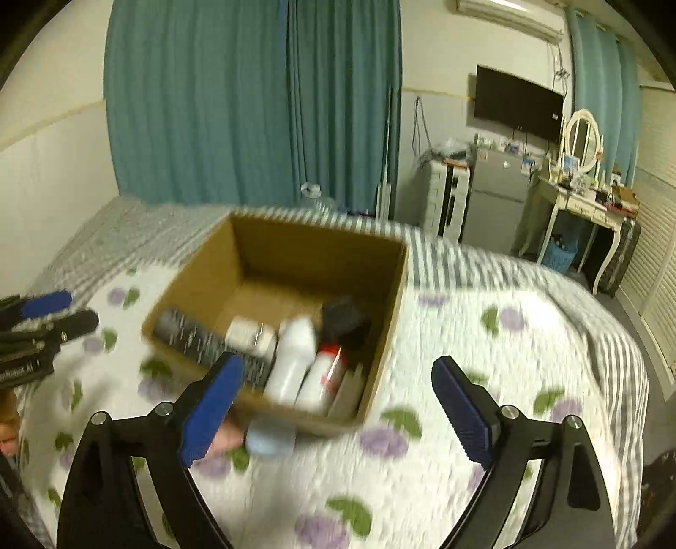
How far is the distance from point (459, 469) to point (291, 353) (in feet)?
0.69

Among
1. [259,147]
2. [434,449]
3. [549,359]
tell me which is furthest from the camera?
[259,147]

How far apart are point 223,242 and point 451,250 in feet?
1.24

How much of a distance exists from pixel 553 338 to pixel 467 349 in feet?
0.45

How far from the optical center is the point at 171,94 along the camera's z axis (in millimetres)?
809

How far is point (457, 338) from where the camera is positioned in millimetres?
296

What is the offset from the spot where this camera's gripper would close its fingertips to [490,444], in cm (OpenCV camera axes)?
(4.3, 1.0, -7.4)

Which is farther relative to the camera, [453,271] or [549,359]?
[453,271]

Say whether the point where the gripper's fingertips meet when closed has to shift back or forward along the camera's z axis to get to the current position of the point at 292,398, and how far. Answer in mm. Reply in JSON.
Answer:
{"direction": "forward", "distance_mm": 102}

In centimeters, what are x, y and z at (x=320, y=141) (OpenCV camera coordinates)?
(-14.7, -121.4, 198.5)

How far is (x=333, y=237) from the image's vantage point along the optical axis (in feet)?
0.94

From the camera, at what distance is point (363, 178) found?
208.6 cm

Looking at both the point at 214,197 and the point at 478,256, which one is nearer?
the point at 478,256

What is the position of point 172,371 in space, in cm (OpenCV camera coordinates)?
(-21.1, 11.2, 27.1)

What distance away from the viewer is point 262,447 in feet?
0.68

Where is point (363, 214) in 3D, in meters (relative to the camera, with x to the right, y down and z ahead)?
(0.222, -0.621, 2.269)

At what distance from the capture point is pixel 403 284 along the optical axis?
0.23 meters

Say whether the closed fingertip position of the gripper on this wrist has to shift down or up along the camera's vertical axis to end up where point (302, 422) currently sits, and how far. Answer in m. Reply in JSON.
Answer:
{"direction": "down", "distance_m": 0.075}

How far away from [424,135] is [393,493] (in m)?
2.10

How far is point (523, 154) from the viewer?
131.0cm

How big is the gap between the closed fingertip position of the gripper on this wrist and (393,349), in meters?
0.19

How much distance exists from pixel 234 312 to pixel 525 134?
2199mm

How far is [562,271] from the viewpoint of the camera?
1389mm

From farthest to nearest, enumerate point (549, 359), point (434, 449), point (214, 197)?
1. point (214, 197)
2. point (549, 359)
3. point (434, 449)

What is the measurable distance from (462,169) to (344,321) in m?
1.56

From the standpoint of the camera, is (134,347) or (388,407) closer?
(388,407)

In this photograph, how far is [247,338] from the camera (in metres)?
0.25
